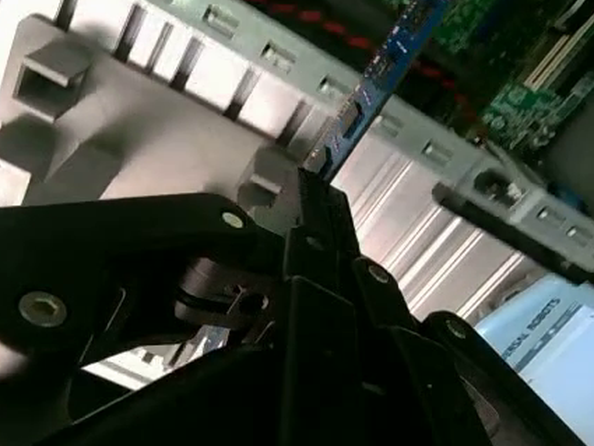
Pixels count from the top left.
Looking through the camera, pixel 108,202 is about 10.1 centimeters away.
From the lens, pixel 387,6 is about 32.4 centimeters away.
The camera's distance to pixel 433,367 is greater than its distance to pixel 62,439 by 3.5 centimeters.
